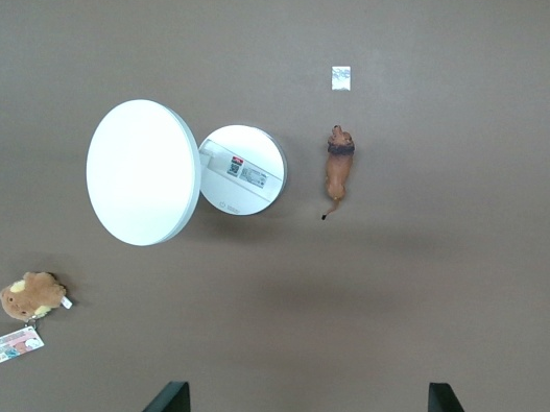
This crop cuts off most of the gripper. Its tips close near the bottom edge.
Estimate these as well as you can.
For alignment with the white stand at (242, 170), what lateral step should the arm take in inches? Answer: 4.5 to the left
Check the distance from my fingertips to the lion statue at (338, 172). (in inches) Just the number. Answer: 14.7
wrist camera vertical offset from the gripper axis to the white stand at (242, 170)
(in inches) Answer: 4.7 up
